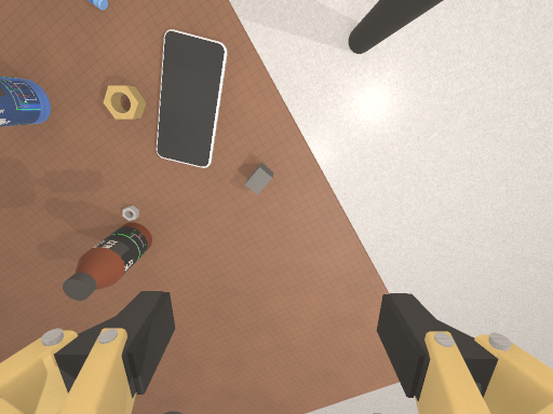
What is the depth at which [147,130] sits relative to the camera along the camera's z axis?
356mm

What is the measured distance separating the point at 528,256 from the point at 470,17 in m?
1.100

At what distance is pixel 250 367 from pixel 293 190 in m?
0.370

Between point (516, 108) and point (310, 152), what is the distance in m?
1.165

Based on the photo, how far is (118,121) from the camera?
353 millimetres

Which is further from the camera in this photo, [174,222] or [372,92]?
[372,92]

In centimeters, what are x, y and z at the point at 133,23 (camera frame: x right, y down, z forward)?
(-16.9, -21.7, 31.1)

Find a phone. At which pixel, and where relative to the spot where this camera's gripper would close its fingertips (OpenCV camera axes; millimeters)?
(189,97), offset (-109, -176, 235)

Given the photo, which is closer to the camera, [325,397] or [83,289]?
[83,289]

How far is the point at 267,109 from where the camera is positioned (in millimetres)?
341

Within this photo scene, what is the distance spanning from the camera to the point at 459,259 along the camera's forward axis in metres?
1.288

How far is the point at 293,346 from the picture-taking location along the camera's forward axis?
49.0cm

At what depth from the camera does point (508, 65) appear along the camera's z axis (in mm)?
982

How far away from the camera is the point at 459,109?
1.044 m

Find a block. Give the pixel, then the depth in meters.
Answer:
[259,178], 0.345 meters

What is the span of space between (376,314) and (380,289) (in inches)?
2.06

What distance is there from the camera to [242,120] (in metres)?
0.347

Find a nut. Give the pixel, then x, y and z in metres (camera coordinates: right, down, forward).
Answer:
(117,106), at (-0.203, -0.129, 0.336)

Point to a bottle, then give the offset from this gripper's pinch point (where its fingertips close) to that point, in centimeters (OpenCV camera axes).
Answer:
(108, 261), offset (-20.7, 2.9, 23.0)

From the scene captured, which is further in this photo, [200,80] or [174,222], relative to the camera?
[174,222]

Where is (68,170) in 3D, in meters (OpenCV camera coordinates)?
(-0.301, -0.052, 0.381)
